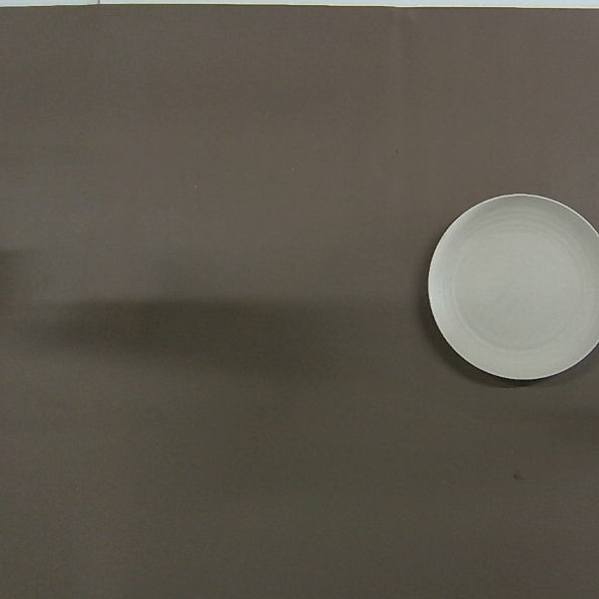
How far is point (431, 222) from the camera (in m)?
0.873
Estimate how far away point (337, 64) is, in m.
0.891
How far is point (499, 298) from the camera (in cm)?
84.8
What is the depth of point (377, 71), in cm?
89.1
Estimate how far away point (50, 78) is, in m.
0.887
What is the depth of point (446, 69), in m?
0.889
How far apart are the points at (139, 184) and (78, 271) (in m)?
0.130
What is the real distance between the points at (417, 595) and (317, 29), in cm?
71.1
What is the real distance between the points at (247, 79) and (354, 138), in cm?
15.6
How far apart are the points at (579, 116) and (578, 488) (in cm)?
46.4
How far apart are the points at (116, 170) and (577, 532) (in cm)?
72.1
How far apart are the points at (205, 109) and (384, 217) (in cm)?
26.8
